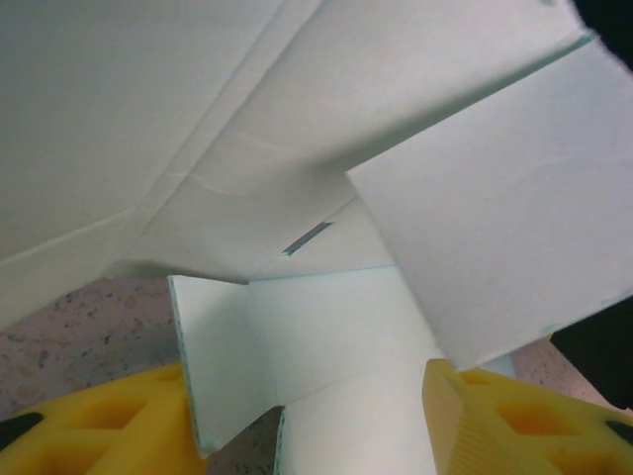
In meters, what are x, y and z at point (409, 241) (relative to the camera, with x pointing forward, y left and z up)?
(0.064, -0.016, -0.001)

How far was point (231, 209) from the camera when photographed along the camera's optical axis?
77 mm

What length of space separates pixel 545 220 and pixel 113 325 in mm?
127

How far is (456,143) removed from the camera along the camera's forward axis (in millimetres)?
65

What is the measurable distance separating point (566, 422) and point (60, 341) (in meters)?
0.130

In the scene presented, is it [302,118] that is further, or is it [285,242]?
[285,242]

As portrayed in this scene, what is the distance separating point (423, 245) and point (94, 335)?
0.361ft

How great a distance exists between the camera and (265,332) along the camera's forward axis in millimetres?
112

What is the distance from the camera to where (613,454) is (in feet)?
0.181

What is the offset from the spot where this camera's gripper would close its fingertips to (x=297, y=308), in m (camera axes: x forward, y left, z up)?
(0.033, 0.008, 0.011)

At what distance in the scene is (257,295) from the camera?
0.116m

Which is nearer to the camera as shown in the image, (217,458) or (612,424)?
(612,424)

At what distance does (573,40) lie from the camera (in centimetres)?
6.2

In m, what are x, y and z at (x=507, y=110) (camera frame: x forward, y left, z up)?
(0.063, -0.032, 0.021)

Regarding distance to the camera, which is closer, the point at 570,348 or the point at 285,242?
the point at 285,242

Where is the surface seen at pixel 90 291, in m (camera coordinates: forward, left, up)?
(0.126, 0.075, -0.018)

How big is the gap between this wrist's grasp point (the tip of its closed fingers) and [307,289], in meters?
0.043

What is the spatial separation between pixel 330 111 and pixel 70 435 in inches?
2.54

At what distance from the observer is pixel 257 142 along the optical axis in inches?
2.45

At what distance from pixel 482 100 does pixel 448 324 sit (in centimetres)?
3.8

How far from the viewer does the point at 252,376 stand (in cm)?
9.6

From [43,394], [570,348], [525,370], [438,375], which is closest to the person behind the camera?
[438,375]

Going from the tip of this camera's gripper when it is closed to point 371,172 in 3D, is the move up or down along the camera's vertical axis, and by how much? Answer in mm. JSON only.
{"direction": "up", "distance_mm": 46}

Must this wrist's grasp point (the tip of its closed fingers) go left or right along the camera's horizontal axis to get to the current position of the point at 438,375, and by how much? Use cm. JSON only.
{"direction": "right", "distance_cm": 2.5}

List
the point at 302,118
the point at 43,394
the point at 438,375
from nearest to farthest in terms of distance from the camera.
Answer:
the point at 302,118 < the point at 438,375 < the point at 43,394

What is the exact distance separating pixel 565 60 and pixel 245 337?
9.0 cm

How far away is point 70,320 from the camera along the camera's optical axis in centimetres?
12.0
